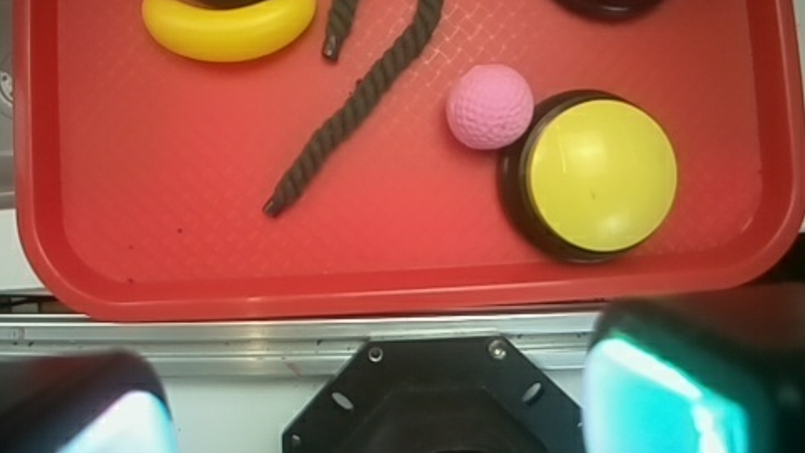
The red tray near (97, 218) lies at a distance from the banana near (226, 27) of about 121 millimetres.
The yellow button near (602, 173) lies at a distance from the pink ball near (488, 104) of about 61 millimetres.
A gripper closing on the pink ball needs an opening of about 43 millimetres.
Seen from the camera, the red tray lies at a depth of 285 millimetres.
